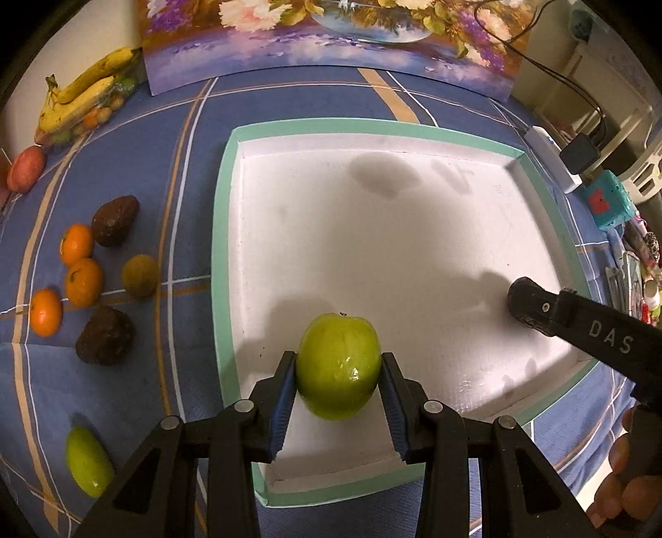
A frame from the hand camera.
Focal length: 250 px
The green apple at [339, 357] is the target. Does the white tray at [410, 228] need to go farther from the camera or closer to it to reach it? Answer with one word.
closer
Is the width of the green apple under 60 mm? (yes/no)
Yes.
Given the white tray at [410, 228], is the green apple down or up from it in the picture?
down
